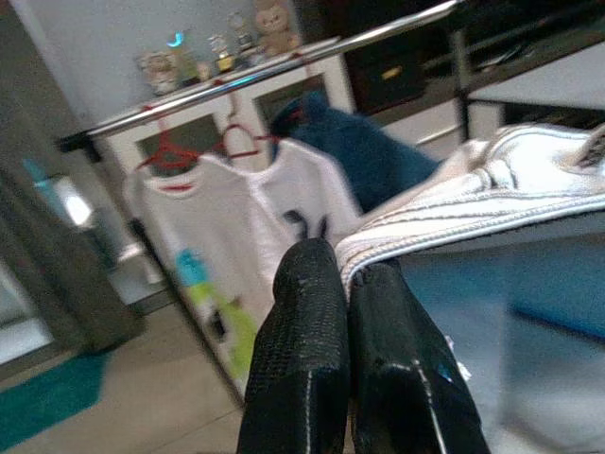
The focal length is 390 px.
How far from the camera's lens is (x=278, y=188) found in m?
0.64

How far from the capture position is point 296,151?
23.53 inches

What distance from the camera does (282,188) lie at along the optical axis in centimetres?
63.5

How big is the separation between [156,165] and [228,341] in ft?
1.31

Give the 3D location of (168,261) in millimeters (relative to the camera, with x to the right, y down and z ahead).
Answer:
(-262, 62, 737)

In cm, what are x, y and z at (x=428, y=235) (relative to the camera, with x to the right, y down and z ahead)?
(2.8, 0.2, 8.7)

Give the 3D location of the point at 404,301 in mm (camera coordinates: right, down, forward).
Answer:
(18, 13, 70)

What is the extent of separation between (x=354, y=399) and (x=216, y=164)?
546 mm

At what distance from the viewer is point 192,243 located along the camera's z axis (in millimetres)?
719

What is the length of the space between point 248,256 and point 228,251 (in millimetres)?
51

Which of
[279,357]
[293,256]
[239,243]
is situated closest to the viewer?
[279,357]

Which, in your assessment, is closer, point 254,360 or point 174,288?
point 254,360

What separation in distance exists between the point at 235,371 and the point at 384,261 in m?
0.85

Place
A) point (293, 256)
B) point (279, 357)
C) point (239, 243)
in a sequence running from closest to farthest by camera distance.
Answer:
1. point (279, 357)
2. point (293, 256)
3. point (239, 243)

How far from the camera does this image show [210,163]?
0.58 meters

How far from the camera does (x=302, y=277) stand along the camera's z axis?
0.07 m

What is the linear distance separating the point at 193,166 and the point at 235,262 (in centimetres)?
18.4

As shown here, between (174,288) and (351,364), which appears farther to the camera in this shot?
(174,288)

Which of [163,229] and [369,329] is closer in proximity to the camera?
[369,329]

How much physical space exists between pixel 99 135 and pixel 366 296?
614mm

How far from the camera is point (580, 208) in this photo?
0.10 meters

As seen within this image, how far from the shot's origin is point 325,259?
3.08 inches

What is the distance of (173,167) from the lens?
65.2cm
